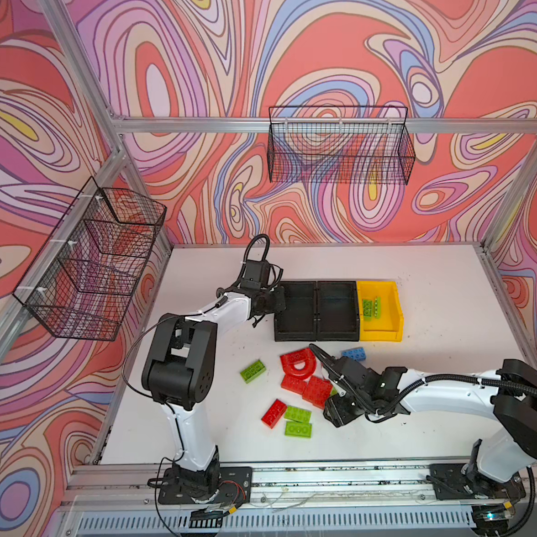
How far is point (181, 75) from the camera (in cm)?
85.2
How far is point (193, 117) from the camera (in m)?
0.92
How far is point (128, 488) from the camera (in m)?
0.75
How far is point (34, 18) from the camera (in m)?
0.70
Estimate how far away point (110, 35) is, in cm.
77.8
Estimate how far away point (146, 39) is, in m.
0.79
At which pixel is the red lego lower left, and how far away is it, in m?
(277, 408), 0.837 m
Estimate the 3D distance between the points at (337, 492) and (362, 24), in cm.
107.2
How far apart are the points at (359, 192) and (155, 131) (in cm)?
64.2
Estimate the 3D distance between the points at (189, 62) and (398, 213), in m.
0.77
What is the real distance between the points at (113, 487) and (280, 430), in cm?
38.7
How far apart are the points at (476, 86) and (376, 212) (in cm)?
46.2
